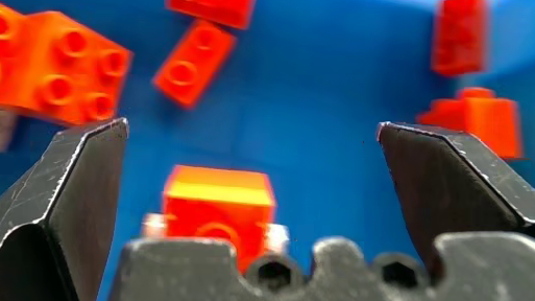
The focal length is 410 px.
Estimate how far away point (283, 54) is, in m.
0.179
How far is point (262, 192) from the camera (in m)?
0.128
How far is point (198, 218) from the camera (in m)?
0.121
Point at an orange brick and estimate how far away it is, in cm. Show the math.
Location: (226, 205)
Endpoints: (164, 199), (266, 226)
Apparent size = √((266 − 164)² + (226 − 199)²) = 106 px
Physical size ≈ 3.1 cm
Depth = focal length × physical size ÷ apparent size = 410 × 3.1 ÷ 106 = 12.0 cm
